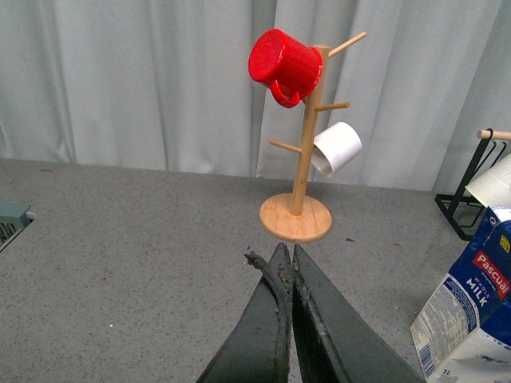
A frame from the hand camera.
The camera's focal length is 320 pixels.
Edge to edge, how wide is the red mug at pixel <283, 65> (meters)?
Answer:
Maybe 0.093 meters.
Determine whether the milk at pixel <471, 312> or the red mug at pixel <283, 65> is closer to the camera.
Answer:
I'd say the milk.
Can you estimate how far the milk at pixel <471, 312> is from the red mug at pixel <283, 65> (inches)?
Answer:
Just about 12.9 inches.
